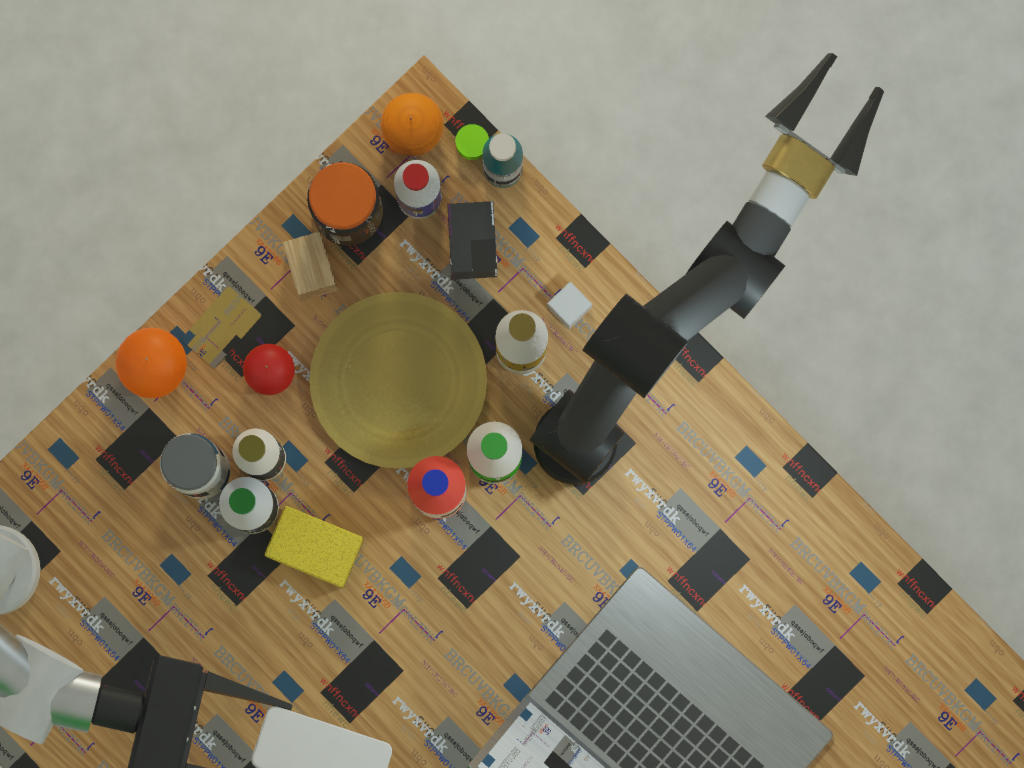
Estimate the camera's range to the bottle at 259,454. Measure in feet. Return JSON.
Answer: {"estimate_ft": 10}
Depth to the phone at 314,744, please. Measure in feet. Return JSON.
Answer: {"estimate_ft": 10}
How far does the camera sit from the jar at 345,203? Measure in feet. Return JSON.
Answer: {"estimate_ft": 11}
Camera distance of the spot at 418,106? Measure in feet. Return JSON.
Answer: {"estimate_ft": 11}
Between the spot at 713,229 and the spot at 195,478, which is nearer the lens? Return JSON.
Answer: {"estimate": "spot at 195,478"}
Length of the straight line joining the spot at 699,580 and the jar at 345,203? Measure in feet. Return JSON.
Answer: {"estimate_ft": 2}
